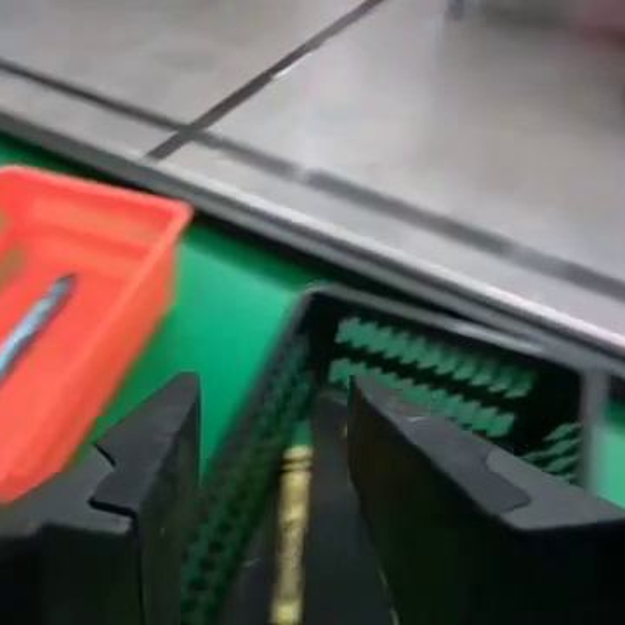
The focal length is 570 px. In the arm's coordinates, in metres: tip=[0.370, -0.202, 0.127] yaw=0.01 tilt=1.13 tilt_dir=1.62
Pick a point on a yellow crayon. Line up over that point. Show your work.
Yellow crayon: at (287, 519)
Where the gripper would land: (294, 606)
Error right in the image ≈ -0.001 m
Error up in the image ≈ 0.029 m
Image right, in the arm's axes = (cos(yaw), sin(yaw)) = (cos(0.01), sin(0.01)) = (1.000, 0.010)
Image up, in the arm's axes = (-sin(yaw), cos(yaw)) = (-0.010, 1.000)
Move = error right × image right + error up × image up = -0.001 × (1.000, 0.010) + 0.029 × (-0.010, 1.000) = (-0.001, 0.029) m
Target = tip + move = (0.370, -0.202) + (-0.001, 0.029) = (0.369, -0.173) m
Distance to move = √((-0.001)² + 0.029²) = 0.029 m
Lined up before the move (within 0.02 m)? 0.029 ≥ 0.02, so no
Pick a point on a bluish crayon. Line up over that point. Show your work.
Bluish crayon: at (19, 341)
Where the gripper would land: (294, 606)
Error right in the image ≈ -0.127 m
Error up in the image ≈ 0.121 m
Image right, in the arm's axes = (cos(yaw), sin(yaw)) = (cos(0.01), sin(0.01)) = (1.000, 0.010)
Image up, in the arm's axes = (-sin(yaw), cos(yaw)) = (-0.010, 1.000)
Move = error right × image right + error up × image up = -0.127 × (1.000, 0.010) + 0.121 × (-0.010, 1.000) = (-0.128, 0.120) m
Target = tip + move = (0.370, -0.202) + (-0.128, 0.120) = (0.242, -0.082) m
Distance to move = √((-0.128)² + 0.120²) = 0.175 m
Lined up before the move (within 0.02 m)? 0.175 ≥ 0.02, so no
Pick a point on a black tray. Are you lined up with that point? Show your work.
Black tray: at (443, 375)
Where the gripper would land: (294, 606)
Error right in the image ≈ 0.067 m
Error up in the image ≈ 0.077 m
Image right, in the arm's axes = (cos(yaw), sin(yaw)) = (cos(0.01), sin(0.01)) = (1.000, 0.010)
Image up, in the arm's axes = (-sin(yaw), cos(yaw)) = (-0.010, 1.000)
Move = error right × image right + error up × image up = 0.067 × (1.000, 0.010) + 0.077 × (-0.010, 1.000) = (0.066, 0.078) m
Target = tip + move = (0.370, -0.202) + (0.066, 0.078) = (0.436, -0.124) m
Distance to move = √(0.066² + 0.078²) = 0.102 m
Lined up (within 0.02 m)? 0.102 ≥ 0.02, so no
